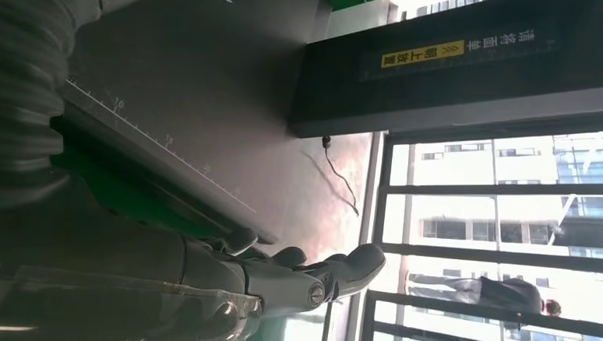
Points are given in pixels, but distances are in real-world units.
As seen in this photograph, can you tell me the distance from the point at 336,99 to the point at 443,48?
13.8 cm

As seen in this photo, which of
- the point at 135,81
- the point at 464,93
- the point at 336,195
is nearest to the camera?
the point at 135,81

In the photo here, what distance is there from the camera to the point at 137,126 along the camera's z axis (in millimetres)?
254

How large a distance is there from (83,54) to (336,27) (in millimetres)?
513

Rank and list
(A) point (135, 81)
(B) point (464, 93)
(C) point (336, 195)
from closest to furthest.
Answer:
(A) point (135, 81) → (B) point (464, 93) → (C) point (336, 195)

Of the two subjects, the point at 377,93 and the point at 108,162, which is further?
the point at 377,93

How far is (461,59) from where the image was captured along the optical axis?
1.231 ft

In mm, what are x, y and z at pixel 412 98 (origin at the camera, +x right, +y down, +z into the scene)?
(125, -81, 382)

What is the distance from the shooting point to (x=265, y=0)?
0.42 metres

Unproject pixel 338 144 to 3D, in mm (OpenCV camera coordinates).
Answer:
(73, -52, 672)

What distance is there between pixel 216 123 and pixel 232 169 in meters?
0.05

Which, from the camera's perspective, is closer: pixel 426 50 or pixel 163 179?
pixel 163 179

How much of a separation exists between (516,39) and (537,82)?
6.0 centimetres

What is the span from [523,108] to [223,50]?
30.9 cm

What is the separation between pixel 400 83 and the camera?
39.9cm

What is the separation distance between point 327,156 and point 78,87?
45.5cm

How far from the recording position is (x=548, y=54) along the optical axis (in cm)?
33.3

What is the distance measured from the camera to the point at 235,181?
36.0 cm

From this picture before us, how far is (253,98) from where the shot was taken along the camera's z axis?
1.285 feet

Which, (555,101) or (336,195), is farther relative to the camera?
(336,195)

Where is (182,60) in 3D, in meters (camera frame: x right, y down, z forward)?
(-0.106, -0.098, 0.296)

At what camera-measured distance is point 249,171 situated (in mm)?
384

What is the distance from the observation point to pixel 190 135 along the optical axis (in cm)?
30.3
